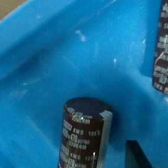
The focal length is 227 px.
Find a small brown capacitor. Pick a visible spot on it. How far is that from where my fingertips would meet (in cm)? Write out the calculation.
Where the fingertips would meet: pixel (58, 152), depth ≈ 16.4 cm
Small brown capacitor: pixel (83, 142), depth ≈ 12.9 cm
Forward = object depth - fingertip depth = 12.9 - 16.4 = -3.5 cm
Right of the fingertips ≈ 1.6 cm
Down from the fingertips ≈ -1.9 cm
Total distance = sqrt(forward^2 + right^2 + down^2) = sqrt((-3.5)^2 + 1.6^2 + (-1.9)^2) = 4.3 cm
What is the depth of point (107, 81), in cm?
14.6
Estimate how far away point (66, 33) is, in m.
0.139
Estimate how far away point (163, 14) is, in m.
0.117
